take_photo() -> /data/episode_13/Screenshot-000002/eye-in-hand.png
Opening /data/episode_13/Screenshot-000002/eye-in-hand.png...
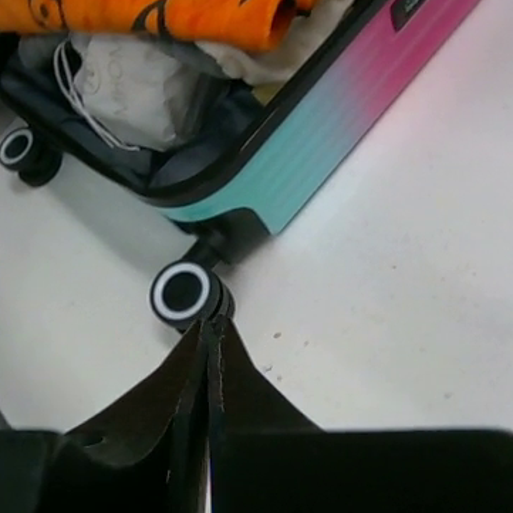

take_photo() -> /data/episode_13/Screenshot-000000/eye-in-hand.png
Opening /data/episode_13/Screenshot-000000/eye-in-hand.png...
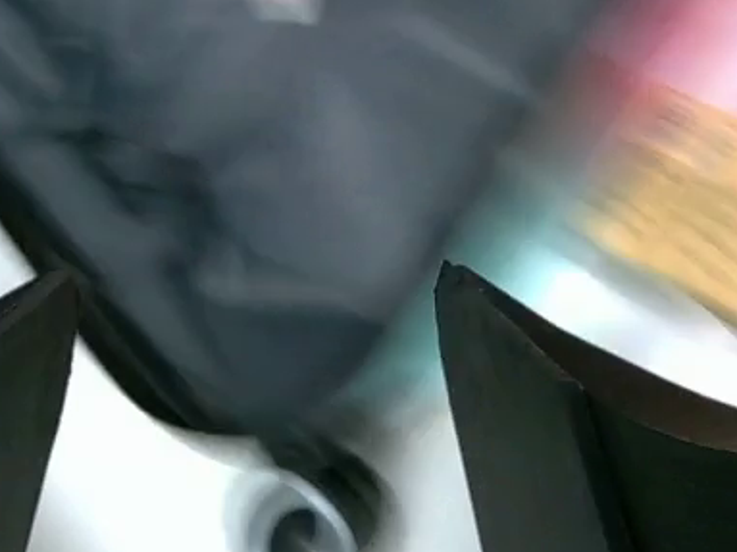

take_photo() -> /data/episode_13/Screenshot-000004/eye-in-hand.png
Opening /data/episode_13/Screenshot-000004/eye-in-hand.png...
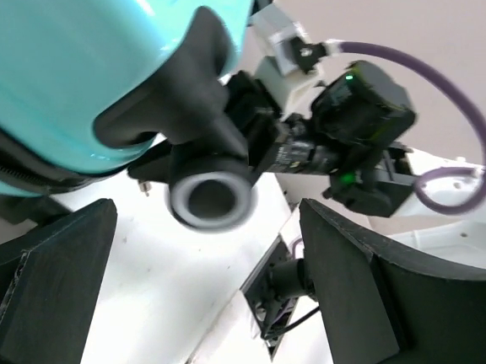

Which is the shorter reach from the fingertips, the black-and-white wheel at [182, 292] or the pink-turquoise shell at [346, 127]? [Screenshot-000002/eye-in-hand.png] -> the black-and-white wheel
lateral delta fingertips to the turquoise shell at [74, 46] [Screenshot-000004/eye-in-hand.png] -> left 47mm
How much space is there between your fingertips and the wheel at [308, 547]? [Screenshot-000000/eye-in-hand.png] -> 195mm
